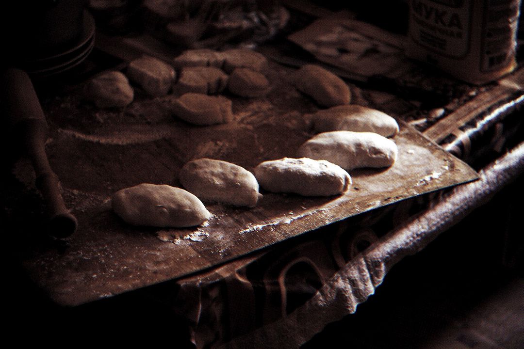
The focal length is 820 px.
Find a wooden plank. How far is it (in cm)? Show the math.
Pixel: (159, 160)
Edge pixels: (21, 219), (467, 166)
Span in the image = √((467 - 21)² + (219 - 166)²) = 449 px
Real span ≈ 47.7 cm
Depth = focal length · real span / span in the image = 820 · 47.7 / 449 = 87.1 cm
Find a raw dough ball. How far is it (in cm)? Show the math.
Pixel: (159, 206)
Edge pixels: (111, 201), (210, 214)
Span in the image = √((210 - 111)² + (214 - 201)²) = 100 px
Real span ≈ 9.8 cm
Depth = focal length · real span / span in the image = 820 · 9.8 / 100 = 80.4 cm
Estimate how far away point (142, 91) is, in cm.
103.9
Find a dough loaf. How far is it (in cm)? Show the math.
Pixel: (351, 150)
Edge pixels: (300, 146), (398, 151)
Span in the image = √((398 - 300)² + (151 - 146)²) = 98 px
Real span ≈ 10.6 cm
Depth = focal length · real span / span in the image = 820 · 10.6 / 98 = 88.7 cm
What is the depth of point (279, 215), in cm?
82.8
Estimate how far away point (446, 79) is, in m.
1.089
